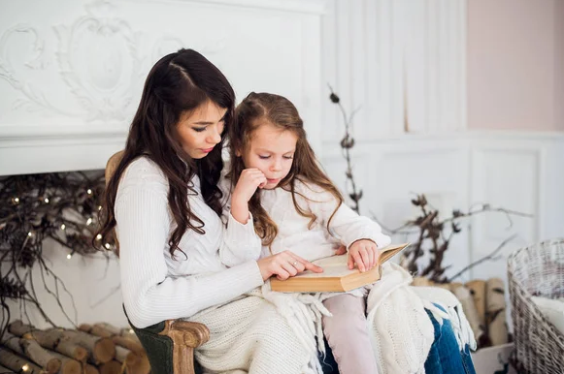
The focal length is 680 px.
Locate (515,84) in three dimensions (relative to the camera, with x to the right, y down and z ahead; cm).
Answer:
(123, -54, 356)

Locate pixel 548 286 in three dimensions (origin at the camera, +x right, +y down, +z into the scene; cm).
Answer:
(106, 40, 270)

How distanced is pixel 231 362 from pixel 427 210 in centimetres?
185

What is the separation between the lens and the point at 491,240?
3.65 meters

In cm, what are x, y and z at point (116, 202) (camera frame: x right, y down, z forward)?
(-42, 4, 174)

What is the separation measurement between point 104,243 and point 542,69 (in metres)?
2.49

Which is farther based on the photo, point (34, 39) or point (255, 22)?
point (255, 22)

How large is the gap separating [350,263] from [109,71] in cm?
114

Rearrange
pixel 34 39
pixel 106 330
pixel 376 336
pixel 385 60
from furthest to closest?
pixel 385 60, pixel 106 330, pixel 34 39, pixel 376 336

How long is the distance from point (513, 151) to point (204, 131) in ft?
7.45

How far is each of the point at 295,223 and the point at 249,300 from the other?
0.34 meters

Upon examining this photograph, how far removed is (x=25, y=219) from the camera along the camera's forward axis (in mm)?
2423

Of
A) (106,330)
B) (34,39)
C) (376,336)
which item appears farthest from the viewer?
(106,330)

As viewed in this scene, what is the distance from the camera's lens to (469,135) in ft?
12.0

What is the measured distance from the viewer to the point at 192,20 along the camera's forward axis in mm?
2493

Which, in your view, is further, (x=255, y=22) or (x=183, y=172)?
(x=255, y=22)

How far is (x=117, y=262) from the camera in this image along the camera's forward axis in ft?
9.05

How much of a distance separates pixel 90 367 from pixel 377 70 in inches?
77.3

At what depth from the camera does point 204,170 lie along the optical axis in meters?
1.99

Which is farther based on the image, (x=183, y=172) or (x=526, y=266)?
(x=526, y=266)

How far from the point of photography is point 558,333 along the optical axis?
7.34 feet

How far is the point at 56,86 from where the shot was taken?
7.42 feet

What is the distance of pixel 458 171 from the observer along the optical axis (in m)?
3.70
